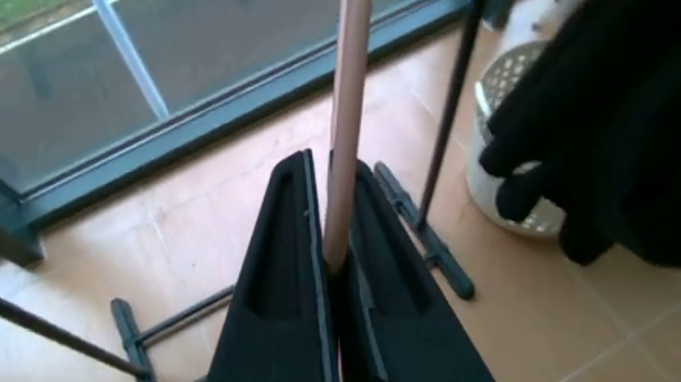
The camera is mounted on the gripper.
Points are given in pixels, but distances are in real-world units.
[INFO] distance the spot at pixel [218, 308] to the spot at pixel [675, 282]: 104 cm
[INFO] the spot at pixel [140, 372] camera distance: 104 cm
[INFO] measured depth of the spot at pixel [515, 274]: 120 cm
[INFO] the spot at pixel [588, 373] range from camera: 111 cm
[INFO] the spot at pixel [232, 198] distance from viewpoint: 132 cm
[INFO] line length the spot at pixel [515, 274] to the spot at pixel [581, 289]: 14 cm
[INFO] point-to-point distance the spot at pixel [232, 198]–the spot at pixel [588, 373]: 92 cm
